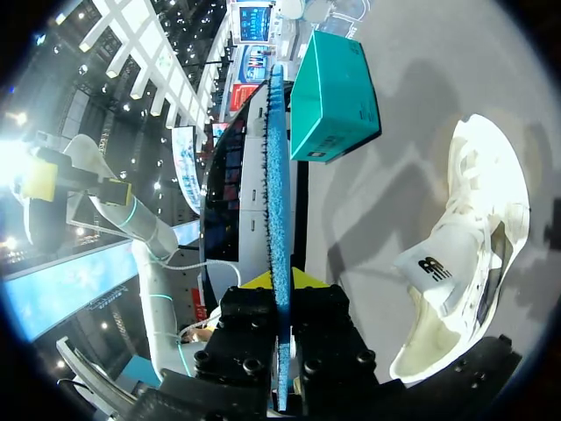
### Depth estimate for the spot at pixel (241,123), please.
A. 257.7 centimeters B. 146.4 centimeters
A. 257.7 centimeters

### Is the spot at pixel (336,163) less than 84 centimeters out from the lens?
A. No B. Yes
B. Yes

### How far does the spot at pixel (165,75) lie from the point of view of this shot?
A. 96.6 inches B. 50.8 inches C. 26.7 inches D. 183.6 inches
D. 183.6 inches

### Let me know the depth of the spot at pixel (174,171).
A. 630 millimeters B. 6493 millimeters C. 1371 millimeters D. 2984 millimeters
B. 6493 millimeters

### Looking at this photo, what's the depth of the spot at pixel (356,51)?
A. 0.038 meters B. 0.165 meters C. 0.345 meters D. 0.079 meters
C. 0.345 meters

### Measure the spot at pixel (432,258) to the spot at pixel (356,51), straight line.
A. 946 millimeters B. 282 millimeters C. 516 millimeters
C. 516 millimeters

